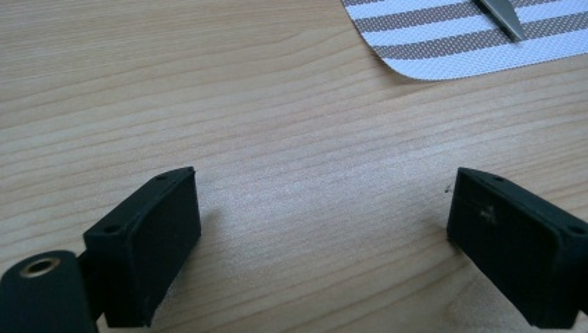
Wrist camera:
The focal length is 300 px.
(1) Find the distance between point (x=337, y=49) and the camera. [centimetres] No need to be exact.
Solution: Estimated at 14 centimetres.
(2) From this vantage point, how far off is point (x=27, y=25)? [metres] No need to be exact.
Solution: 0.15 metres from the camera.
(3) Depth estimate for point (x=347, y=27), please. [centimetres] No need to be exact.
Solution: Somewhere near 15 centimetres.
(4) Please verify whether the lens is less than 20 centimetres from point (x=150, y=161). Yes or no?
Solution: Yes
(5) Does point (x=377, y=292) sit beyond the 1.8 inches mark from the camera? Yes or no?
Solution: Yes
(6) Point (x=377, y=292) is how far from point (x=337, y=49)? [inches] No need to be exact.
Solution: That's roughly 4 inches.
